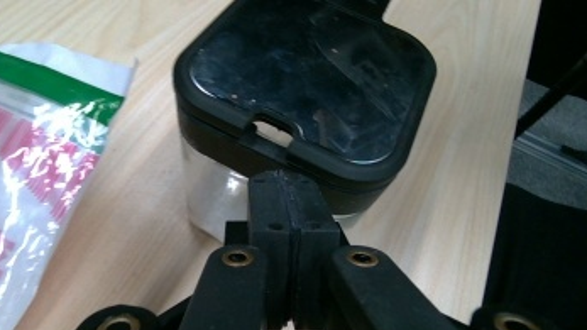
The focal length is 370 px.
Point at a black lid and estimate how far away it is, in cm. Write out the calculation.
Position in the image: (296, 63)
Edges: (200, 37), (417, 123)
Size in pixels = sqrt((417 - 200)^2 + (123 - 37)^2) = 233 px
Actual size ≈ 7.0 cm
Distance = focal length * actual size / size in pixels = 370 * 7.0 / 233 = 11.1 cm
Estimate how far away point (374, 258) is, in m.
0.074
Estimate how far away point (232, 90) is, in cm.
10.3
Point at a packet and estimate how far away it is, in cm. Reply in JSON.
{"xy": [4, 122], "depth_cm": 12.3}
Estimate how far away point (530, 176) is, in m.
1.090
